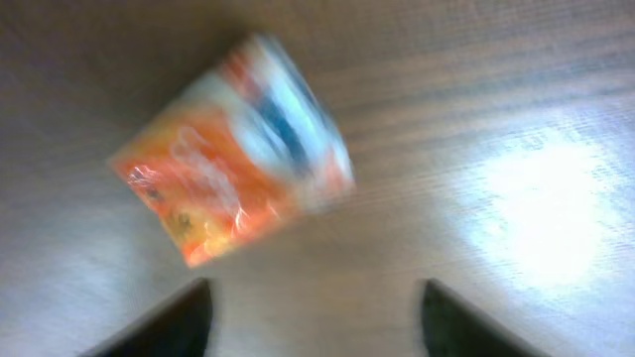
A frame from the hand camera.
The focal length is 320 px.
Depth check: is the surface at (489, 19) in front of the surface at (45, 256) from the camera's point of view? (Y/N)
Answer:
Y
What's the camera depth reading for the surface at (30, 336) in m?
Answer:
0.194 meters
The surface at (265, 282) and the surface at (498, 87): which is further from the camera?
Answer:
The surface at (265, 282)
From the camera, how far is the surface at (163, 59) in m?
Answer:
0.130 meters
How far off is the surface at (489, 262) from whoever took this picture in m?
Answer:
0.161 meters
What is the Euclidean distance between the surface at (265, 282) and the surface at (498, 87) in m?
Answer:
0.143 meters
